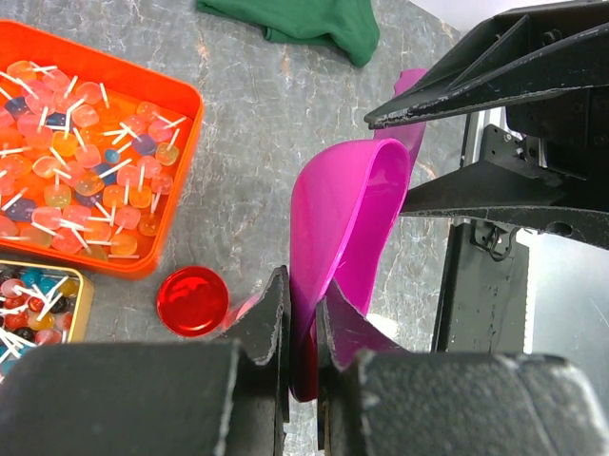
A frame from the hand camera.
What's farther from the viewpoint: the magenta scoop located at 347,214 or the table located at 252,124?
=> the table
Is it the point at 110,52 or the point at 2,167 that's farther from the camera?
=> the point at 110,52
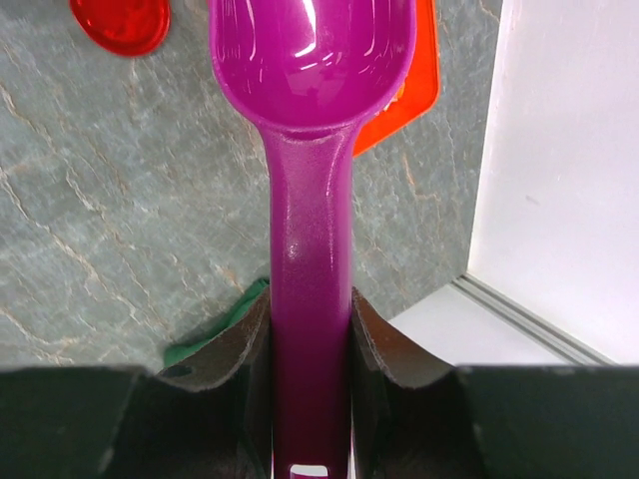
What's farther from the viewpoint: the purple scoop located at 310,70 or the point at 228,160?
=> the point at 228,160
